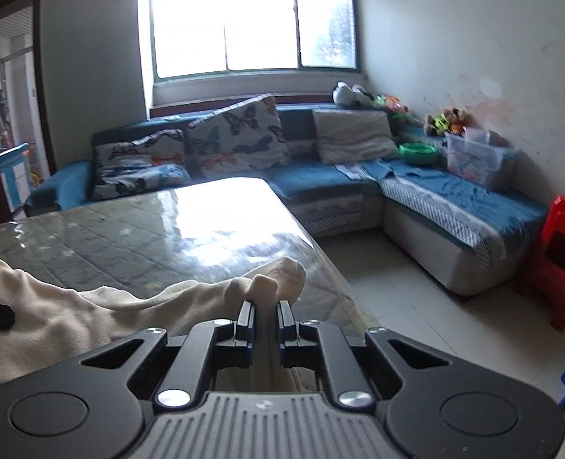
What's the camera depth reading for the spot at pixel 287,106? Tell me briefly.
Somewhere near 2.16m.
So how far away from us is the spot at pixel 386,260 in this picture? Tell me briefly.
About 1.53m from the camera.
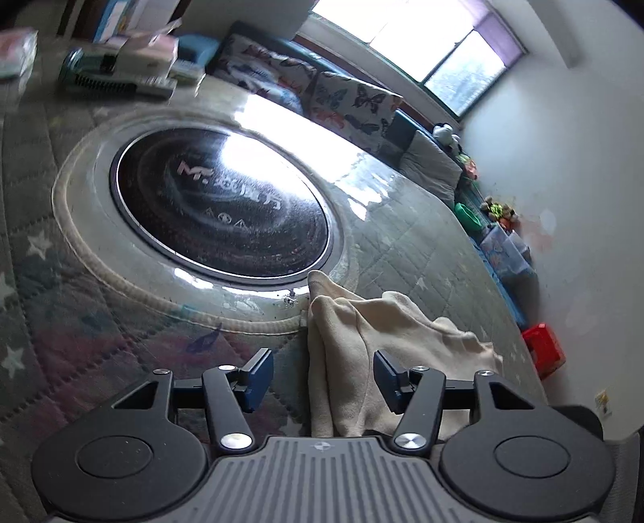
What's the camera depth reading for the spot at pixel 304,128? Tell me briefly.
Somewhere near 0.49m.
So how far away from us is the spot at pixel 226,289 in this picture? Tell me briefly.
About 0.19m from the camera.
